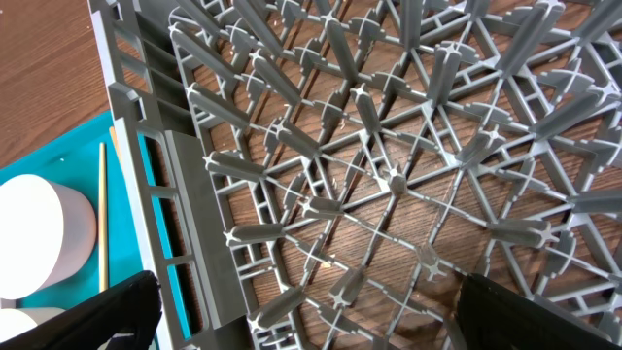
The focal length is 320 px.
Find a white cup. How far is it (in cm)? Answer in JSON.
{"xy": [49, 225], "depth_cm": 29.7}
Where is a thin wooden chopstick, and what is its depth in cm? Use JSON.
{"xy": [102, 218], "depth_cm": 33.3}
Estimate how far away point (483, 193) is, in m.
0.224
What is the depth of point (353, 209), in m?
0.259
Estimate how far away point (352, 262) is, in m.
0.256
